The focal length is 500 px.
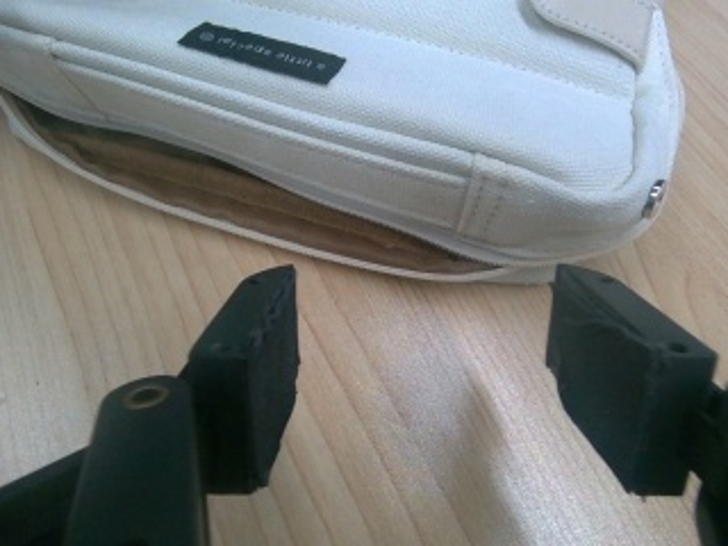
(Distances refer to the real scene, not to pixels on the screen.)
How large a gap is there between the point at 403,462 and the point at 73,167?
0.456ft

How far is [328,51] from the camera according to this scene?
128mm

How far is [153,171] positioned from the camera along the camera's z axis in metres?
0.17

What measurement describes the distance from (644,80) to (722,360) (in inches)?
3.32

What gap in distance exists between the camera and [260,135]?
0.13 metres

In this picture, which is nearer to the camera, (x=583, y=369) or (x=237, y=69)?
(x=583, y=369)

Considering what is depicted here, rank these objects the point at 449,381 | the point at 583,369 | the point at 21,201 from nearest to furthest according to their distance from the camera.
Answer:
the point at 583,369
the point at 449,381
the point at 21,201

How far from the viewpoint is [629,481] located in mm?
74

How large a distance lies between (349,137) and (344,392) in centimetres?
6.9

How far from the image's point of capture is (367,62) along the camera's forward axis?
4.99 inches

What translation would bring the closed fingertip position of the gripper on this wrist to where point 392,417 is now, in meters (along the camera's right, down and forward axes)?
(-0.005, 0.033, 0.024)

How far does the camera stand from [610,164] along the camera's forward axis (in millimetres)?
120

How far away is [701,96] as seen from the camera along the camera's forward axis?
0.607ft

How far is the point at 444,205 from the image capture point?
128 mm

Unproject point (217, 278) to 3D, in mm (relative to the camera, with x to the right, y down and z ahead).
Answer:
(-46, 2, 156)

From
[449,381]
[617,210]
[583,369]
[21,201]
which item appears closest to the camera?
[583,369]

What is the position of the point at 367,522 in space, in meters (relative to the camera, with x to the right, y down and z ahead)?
(0.001, 0.063, 0.125)

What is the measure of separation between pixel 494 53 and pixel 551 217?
49mm

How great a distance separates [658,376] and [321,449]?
0.09 meters

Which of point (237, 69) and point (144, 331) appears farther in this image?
point (144, 331)

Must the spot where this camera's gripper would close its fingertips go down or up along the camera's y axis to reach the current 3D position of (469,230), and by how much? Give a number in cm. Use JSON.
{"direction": "up", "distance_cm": 1.8}

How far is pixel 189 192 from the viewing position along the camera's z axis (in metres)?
0.17

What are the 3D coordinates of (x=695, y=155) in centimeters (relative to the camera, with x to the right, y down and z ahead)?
(11.9, -4.2, 17.3)

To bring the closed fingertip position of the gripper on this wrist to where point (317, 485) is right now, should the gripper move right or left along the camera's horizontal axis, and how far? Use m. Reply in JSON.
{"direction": "left", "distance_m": 0.025}

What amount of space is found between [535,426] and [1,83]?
18.9cm

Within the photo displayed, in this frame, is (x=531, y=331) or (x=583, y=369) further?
(x=531, y=331)

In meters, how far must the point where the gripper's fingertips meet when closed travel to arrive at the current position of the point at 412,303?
0.04
